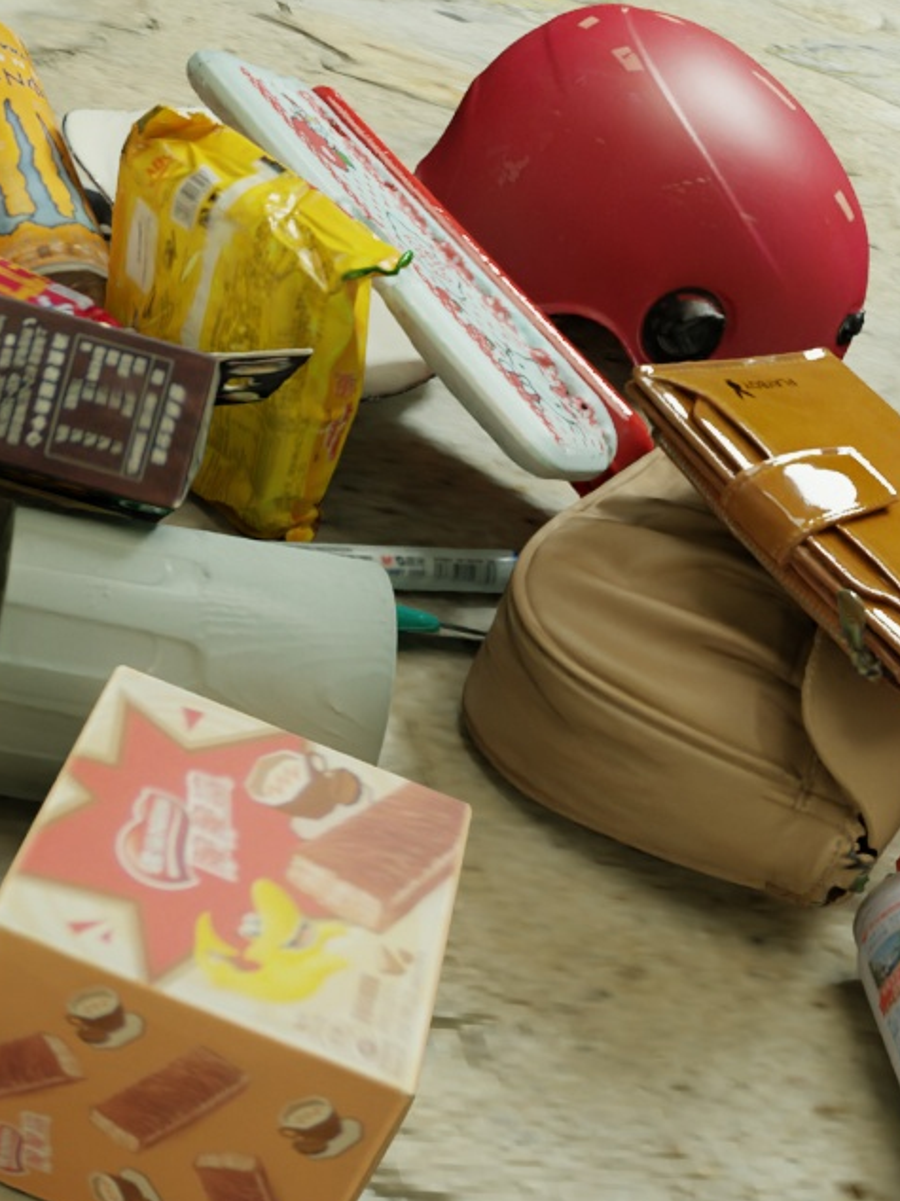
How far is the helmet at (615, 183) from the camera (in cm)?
84.3
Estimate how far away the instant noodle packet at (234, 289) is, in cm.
59.1
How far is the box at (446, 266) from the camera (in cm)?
64.5
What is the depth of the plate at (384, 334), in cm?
70.7
